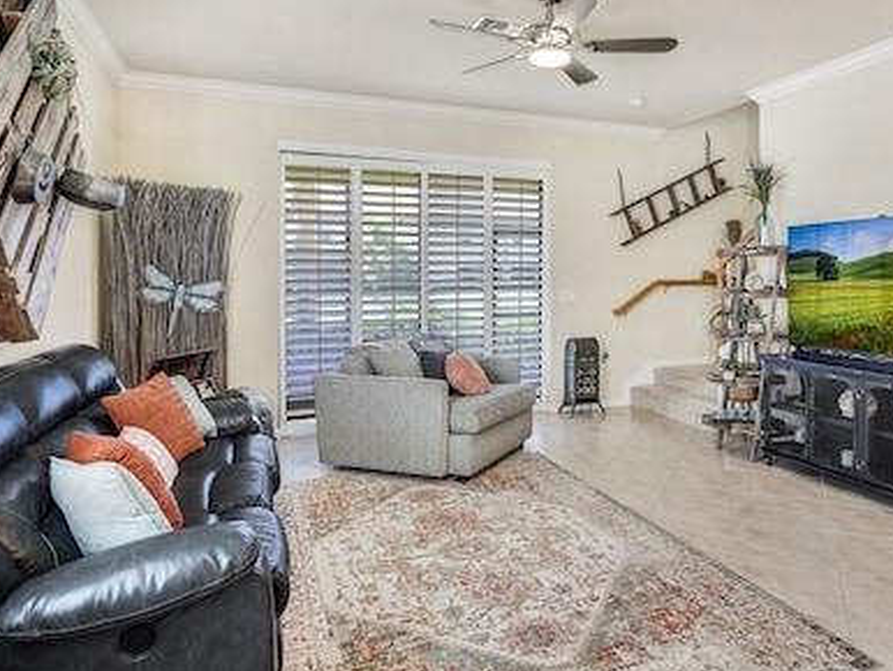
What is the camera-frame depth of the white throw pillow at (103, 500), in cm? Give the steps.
Edge pixels: (50, 459), (172, 531)
True span across the line of sight ≈ 40.2 cm
Span in the image = √((172 - 50)² + (531 - 459)²) = 142 px
Focal length ≈ 680 px
Distance = focal length · true span / span in the image = 680 · 40.2 / 142 = 192.5 cm
